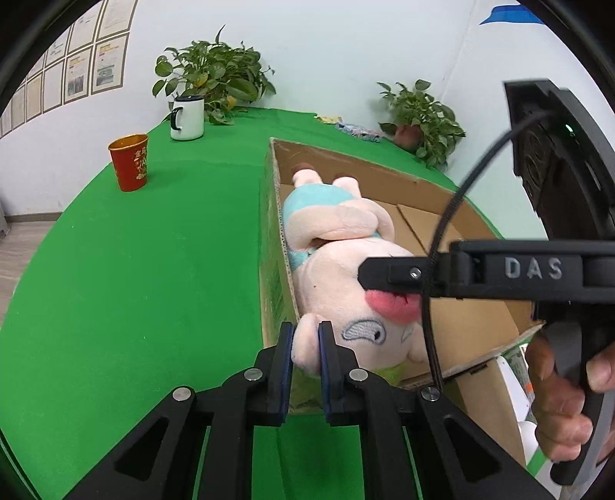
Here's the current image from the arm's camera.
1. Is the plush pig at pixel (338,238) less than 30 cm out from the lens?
Yes
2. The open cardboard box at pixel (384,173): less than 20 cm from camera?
No
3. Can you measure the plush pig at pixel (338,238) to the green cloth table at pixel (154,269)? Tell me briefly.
About 20 cm.
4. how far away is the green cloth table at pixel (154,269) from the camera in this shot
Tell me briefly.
Close to 22 cm.
